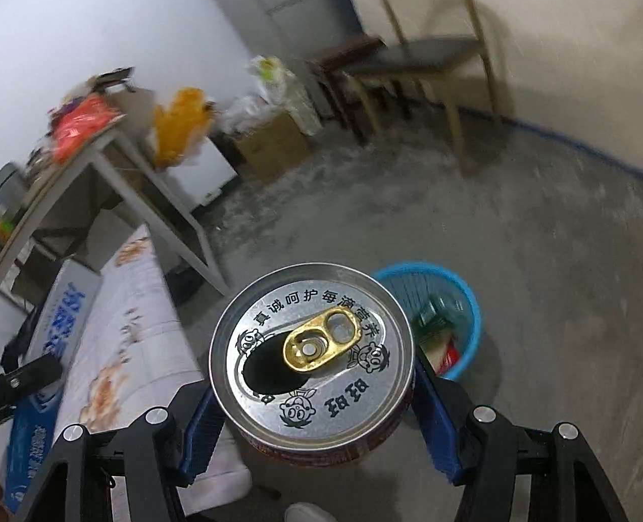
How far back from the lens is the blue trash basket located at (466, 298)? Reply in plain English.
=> Somewhere near 47.3 centimeters.
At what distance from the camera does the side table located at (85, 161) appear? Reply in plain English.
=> I'd estimate 64.2 centimeters.
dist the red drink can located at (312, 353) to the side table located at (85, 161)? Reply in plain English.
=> Roughly 90.8 centimeters in a straight line.
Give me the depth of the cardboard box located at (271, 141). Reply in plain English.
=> Roughly 138.4 centimeters.
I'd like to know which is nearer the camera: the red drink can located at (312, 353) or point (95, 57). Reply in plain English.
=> The red drink can located at (312, 353) is closest.
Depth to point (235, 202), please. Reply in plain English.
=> Point (235, 202) sits about 155.2 centimeters away.
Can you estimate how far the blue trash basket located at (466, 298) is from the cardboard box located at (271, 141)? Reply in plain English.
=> Roughly 120.1 centimeters in a straight line.
